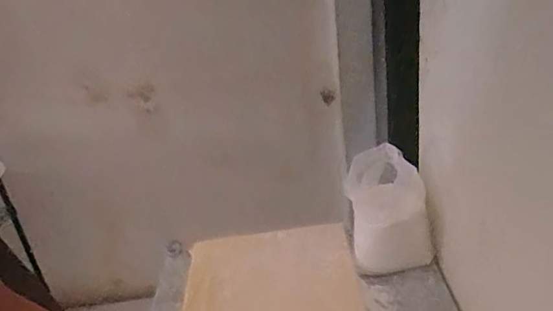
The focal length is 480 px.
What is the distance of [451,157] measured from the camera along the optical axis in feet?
1.788

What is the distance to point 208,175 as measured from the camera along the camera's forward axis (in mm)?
1606

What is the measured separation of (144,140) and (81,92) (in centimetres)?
23.5

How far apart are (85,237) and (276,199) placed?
30.09 inches

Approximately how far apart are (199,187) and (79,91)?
49.6 centimetres

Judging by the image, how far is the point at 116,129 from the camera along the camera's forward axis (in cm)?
150.2

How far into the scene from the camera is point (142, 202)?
1.717 meters

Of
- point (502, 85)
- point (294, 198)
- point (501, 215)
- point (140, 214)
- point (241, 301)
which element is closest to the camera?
point (502, 85)

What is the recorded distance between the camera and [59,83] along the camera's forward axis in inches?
56.42

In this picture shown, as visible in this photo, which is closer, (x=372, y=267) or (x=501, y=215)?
(x=501, y=215)

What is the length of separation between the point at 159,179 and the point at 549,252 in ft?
4.435

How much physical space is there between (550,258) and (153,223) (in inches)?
58.55

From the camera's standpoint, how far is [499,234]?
50.6cm

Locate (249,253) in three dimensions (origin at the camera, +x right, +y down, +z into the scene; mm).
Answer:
(-38, 140, 681)

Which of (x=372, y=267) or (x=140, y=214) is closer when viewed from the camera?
(x=372, y=267)

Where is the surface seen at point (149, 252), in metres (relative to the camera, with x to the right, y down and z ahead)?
(-0.483, 0.368, 1.809)

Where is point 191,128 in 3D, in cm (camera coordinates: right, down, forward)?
(-25.7, -8.2, 145.1)

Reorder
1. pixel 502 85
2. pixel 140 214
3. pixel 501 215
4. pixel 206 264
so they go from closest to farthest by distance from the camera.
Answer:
1. pixel 502 85
2. pixel 501 215
3. pixel 206 264
4. pixel 140 214

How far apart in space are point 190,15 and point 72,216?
962mm

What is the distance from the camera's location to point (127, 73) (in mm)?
1362

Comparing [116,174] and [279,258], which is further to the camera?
[116,174]

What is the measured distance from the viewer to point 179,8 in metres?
1.159

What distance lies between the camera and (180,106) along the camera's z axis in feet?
4.595
